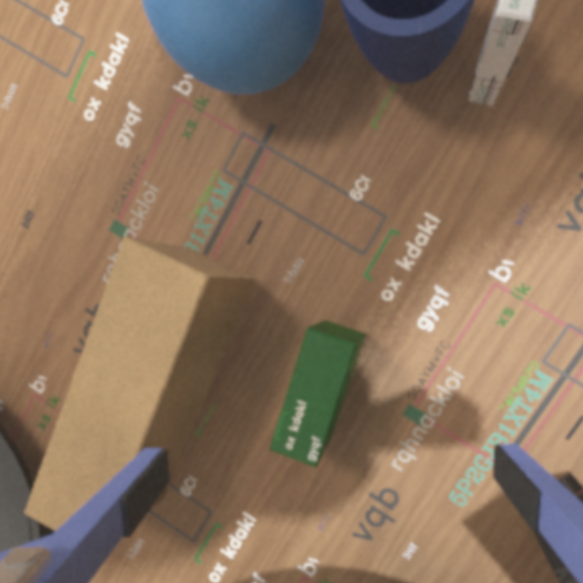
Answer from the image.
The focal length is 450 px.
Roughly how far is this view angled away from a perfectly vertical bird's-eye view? 15 deg.
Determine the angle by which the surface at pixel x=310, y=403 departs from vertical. 90 deg.
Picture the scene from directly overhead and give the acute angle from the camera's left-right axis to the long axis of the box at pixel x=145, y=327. 66 deg.
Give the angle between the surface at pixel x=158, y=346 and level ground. 0 deg.
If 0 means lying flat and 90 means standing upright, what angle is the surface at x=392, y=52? 87 deg.
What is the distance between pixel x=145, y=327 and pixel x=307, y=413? 6.8 cm.
